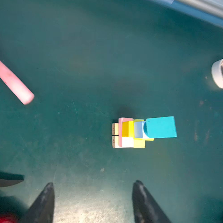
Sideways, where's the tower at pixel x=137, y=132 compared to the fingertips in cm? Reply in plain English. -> My estimate is 8.9 centimeters to the right.
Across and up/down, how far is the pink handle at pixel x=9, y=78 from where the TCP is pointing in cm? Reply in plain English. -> Move the gripper 14.7 centimeters to the left and 0.2 centimeters up.
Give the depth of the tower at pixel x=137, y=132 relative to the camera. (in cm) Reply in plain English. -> Close to 29.4 centimeters.
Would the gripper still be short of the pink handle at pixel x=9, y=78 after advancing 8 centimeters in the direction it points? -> Yes.
